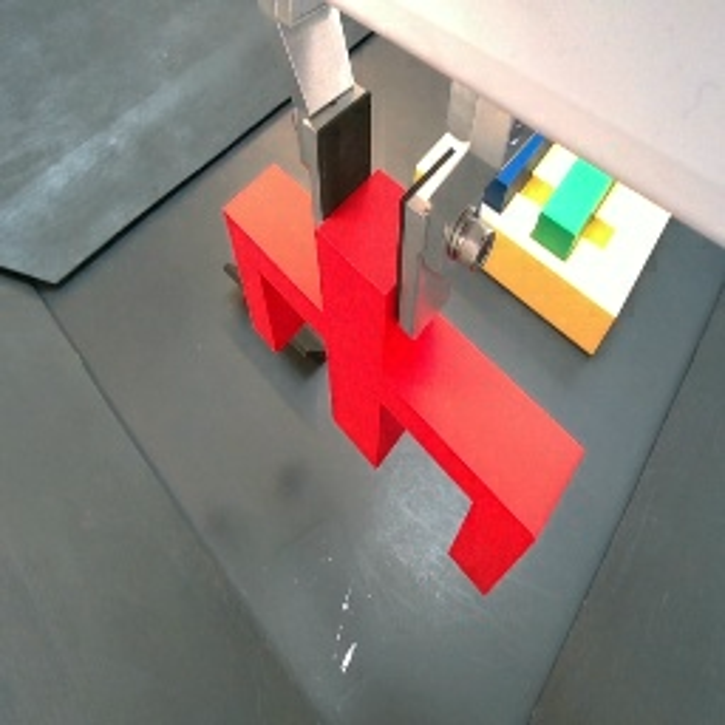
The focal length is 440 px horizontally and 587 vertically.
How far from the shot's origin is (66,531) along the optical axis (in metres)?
0.310

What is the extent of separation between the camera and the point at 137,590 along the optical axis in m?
0.311

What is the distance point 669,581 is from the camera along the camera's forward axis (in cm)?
31.5

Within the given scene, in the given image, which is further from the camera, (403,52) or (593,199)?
(403,52)

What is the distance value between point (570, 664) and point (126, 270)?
0.514 meters

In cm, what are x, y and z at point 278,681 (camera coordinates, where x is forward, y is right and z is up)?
(31.8, -5.5, -17.4)

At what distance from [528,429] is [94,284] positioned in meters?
0.494

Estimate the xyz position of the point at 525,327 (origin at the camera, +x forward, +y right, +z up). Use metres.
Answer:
(0.461, 0.179, 0.028)

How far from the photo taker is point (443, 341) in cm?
16.1

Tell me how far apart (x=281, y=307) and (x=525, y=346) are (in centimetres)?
30.9

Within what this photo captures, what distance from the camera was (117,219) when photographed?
508 millimetres

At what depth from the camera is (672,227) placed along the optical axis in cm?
51.8

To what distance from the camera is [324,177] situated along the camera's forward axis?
135 millimetres

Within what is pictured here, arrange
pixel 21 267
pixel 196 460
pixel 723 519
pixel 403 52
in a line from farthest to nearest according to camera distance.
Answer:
pixel 403 52 → pixel 21 267 → pixel 196 460 → pixel 723 519

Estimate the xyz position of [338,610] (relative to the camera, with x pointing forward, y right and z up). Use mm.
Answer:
(353, -13, -149)

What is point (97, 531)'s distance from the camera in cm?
32.4

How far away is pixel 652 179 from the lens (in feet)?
0.201

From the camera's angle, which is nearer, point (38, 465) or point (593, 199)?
point (38, 465)

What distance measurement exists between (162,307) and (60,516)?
0.205 m

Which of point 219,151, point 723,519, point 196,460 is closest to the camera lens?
point 723,519

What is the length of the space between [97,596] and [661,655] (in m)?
0.375

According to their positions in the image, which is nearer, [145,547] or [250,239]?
[250,239]

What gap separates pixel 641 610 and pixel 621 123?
345mm
